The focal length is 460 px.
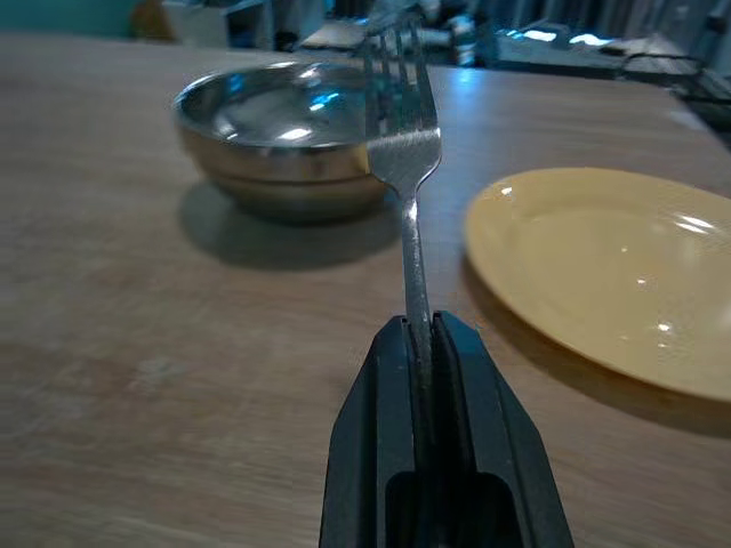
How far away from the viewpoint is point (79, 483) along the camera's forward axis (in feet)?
0.524

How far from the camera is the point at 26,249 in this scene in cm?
26.7

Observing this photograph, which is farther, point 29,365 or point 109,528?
point 29,365

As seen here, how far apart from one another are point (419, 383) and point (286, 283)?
0.161 meters

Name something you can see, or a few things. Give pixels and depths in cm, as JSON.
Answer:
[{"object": "fork", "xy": [401, 127], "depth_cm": 15.5}]

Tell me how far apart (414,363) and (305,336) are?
133 mm

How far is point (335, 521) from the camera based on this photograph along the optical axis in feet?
0.201

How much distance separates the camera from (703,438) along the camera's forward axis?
179 mm

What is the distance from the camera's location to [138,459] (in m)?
0.167

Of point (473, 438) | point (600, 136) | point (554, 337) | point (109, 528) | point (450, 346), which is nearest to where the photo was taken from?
point (473, 438)

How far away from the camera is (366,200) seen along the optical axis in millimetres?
274

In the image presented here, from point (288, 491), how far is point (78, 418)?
0.291 feet

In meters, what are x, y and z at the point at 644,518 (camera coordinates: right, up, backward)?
(0.093, -0.083, -0.156)

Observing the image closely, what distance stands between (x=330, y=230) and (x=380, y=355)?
0.664ft

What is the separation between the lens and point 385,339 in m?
0.093

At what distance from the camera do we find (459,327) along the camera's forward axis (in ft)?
0.312

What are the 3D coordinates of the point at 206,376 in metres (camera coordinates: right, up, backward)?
(-0.067, -0.045, -0.196)

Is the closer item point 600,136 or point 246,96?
point 246,96
